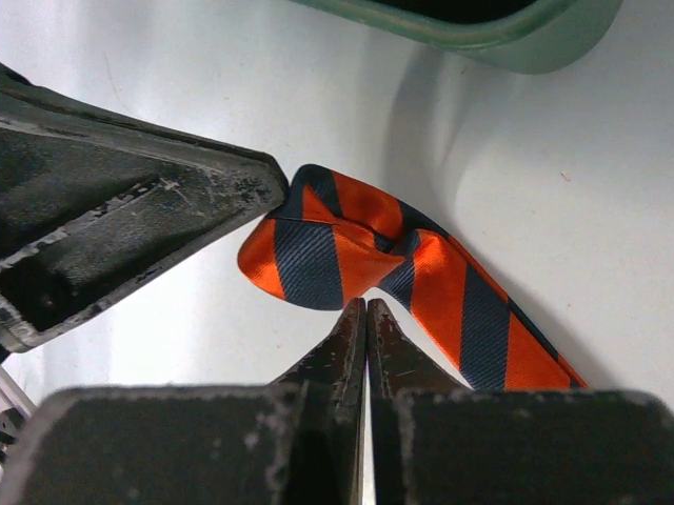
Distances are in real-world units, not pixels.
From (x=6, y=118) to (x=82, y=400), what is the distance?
0.113 m

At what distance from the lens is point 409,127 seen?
0.630ft

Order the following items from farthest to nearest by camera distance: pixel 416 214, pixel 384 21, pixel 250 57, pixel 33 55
pixel 33 55 > pixel 250 57 > pixel 416 214 > pixel 384 21

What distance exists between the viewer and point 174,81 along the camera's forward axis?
271 millimetres

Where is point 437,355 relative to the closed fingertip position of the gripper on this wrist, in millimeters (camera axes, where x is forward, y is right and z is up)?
(50, 35, -28)

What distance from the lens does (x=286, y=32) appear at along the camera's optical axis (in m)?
0.221

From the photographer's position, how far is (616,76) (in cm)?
14.7

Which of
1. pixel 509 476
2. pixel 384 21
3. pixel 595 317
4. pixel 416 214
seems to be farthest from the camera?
pixel 416 214

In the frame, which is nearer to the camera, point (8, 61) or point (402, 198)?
point (402, 198)

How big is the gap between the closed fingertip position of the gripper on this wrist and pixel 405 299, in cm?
4.8

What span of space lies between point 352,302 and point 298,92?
12.8 cm

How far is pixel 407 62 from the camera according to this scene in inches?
7.44

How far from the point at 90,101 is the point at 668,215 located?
34.4 centimetres

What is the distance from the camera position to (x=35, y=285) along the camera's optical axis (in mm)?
133

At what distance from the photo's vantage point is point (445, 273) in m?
0.183

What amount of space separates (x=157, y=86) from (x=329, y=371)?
0.826ft

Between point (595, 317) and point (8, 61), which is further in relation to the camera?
point (8, 61)

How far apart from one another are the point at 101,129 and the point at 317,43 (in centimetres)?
12.2

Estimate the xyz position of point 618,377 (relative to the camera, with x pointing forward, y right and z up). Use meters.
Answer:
(0.159, 0.104, -0.046)

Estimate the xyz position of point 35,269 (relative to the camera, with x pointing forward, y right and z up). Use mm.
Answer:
(134, -85, -5)

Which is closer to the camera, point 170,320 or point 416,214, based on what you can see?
point 416,214

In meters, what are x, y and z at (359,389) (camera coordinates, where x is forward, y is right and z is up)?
(0.083, 0.004, -0.025)

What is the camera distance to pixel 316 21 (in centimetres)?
21.1

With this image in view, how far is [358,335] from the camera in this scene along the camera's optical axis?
109 millimetres

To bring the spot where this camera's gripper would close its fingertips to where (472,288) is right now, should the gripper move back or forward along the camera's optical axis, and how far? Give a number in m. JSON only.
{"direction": "forward", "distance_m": 0.031}

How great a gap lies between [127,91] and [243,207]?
20.9 centimetres

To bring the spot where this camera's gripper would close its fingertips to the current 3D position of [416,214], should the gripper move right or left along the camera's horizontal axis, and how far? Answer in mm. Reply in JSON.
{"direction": "right", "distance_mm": 24}
